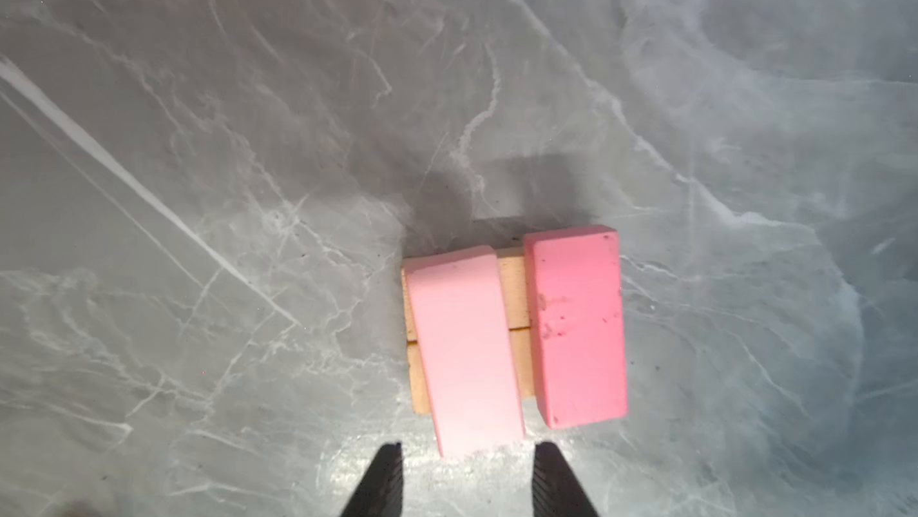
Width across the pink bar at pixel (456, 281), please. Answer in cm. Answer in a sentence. The span of the pink bar at pixel (456, 281) from edge to edge is 2.9 cm.
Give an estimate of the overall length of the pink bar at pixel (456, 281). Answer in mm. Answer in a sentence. Measured end to end, the pink bar at pixel (456, 281) is approximately 63 mm.
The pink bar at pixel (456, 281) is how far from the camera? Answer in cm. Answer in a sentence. Measured from the camera, the pink bar at pixel (456, 281) is 13.7 cm away.
